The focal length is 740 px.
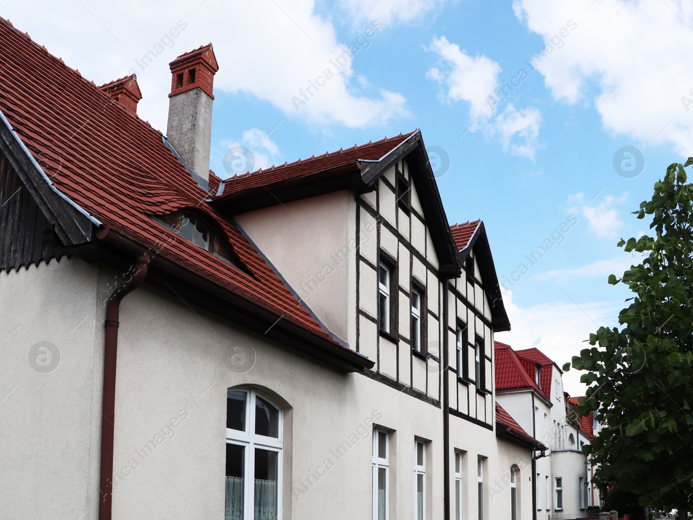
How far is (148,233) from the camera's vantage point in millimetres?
7233

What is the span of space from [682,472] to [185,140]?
9.12m

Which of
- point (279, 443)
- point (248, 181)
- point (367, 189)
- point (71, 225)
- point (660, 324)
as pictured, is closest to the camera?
point (71, 225)

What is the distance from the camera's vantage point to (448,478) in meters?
13.8

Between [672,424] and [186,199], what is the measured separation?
5.88 m

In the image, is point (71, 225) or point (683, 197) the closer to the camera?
point (71, 225)

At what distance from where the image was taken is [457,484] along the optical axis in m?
15.2

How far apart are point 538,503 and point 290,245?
2905cm

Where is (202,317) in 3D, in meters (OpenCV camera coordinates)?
(-1.44, 0.57, 7.38)

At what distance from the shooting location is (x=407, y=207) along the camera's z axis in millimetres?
13265

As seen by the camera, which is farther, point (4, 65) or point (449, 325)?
point (449, 325)

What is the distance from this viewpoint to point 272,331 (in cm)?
835

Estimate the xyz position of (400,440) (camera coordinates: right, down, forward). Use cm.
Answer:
(85, 288, 1183)

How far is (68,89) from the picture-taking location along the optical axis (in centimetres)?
1041

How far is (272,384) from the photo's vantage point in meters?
8.40

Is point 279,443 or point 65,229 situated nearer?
point 65,229

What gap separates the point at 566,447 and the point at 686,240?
119 feet

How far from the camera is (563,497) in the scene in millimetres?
39904

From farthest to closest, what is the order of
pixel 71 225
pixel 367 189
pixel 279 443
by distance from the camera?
pixel 367 189 > pixel 279 443 > pixel 71 225

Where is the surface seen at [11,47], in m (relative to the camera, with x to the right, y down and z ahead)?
(-4.51, -2.86, 9.91)

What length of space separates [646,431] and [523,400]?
1101 inches

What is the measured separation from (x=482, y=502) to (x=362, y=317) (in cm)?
815

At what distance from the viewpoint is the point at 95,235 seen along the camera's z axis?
19.2 ft
